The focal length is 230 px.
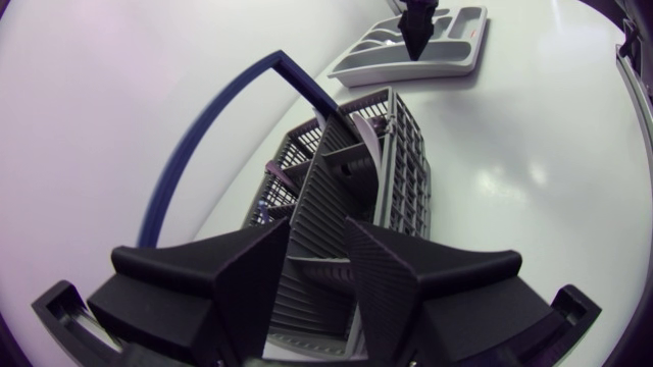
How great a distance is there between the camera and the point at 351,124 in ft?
0.828

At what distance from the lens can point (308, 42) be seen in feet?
2.574

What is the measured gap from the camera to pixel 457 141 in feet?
0.830

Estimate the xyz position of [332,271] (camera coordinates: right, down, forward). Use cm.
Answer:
(1.0, 7.2, 14.6)

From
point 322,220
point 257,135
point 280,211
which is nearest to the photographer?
point 322,220

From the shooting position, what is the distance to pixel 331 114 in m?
0.242

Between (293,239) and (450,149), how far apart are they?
21.7cm

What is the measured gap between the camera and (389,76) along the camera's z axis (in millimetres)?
425

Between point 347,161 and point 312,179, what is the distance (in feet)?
0.120

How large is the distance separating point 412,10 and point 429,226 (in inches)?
10.72

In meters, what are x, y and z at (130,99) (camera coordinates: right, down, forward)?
(-0.527, -0.189, 0.476)

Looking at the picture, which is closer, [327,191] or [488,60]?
[327,191]

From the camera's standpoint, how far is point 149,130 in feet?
1.733

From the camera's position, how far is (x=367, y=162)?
0.202 meters

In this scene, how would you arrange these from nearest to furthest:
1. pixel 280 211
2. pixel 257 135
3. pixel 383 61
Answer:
pixel 280 211 → pixel 383 61 → pixel 257 135

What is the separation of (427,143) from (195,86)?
62.6 cm

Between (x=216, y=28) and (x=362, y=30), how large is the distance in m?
0.659

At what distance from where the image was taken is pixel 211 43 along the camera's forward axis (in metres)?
0.591

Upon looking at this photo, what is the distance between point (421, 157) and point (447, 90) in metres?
0.185

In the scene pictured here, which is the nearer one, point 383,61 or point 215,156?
point 383,61

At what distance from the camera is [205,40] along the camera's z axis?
0.577m

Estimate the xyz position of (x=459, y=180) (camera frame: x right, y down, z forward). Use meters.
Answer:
(0.158, 0.016, 0.221)

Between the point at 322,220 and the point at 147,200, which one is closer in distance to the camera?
the point at 322,220
